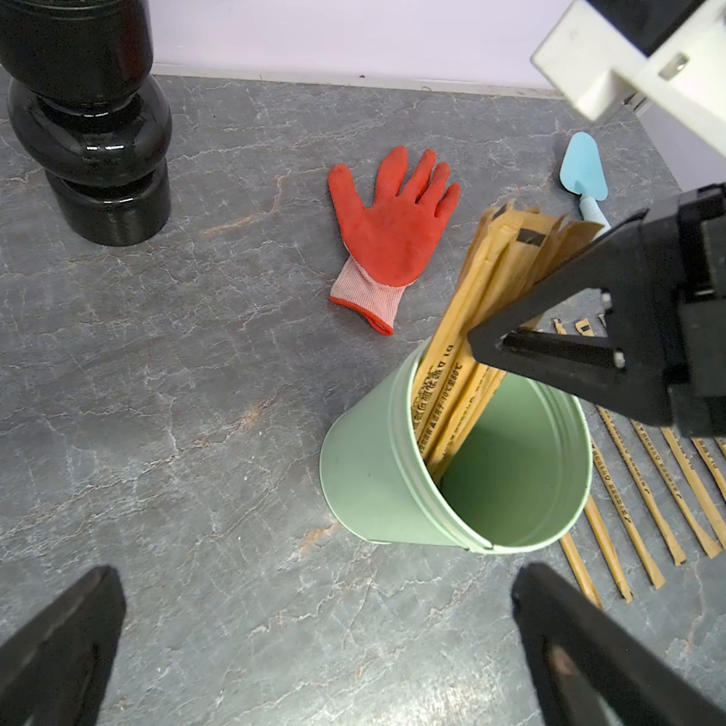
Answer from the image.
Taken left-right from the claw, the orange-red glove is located 8.8 centimeters to the right.
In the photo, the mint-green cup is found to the right of the gripper.
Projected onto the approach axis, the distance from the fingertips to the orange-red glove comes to 37.6 centimeters.
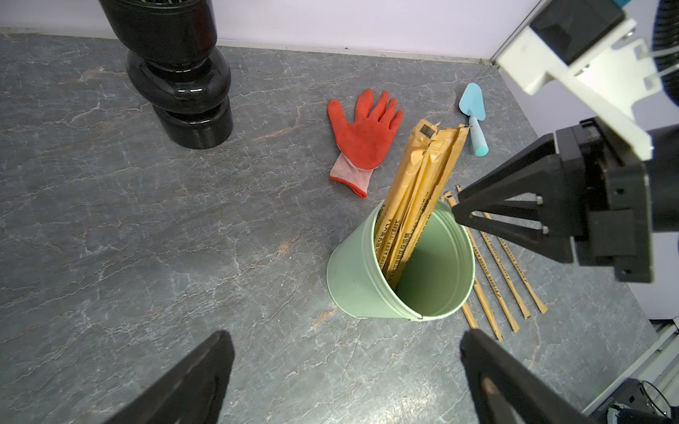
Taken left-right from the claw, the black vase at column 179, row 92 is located 17.9 centimeters to the left.
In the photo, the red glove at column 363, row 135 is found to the right of the gripper.
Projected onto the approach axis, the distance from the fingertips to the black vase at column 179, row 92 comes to 22.6 centimeters.
